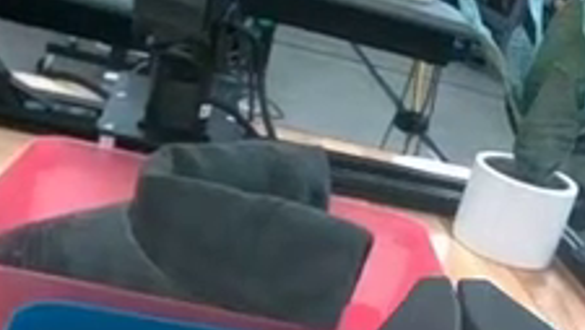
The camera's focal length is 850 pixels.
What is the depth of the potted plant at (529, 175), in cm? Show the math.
True size ≈ 19.9 cm
Edges: (529, 37), (529, 268)
Size in the image = 268 - 37 = 231 px
Depth = focal length × true size / size in the image = 850 × 19.9 / 231 = 73.2 cm
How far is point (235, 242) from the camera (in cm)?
38.8
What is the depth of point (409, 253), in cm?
59.2
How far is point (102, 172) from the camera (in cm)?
51.5
